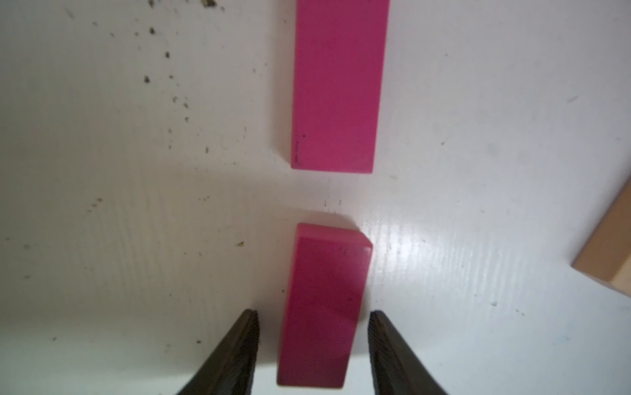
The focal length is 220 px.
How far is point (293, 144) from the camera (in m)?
0.071
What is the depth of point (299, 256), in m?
0.078
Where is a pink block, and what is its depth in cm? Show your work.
Location: (340, 28)
Edge pixels: (294, 82), (380, 86)
Span in the image = √((380 - 294)² + (86 - 82)²) = 86 px
Actual span ≈ 2.8 cm
Distance from the camera = focal length · actual span / span in the image = 220 · 2.8 / 86 = 7.2 cm
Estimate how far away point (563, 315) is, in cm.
11.1
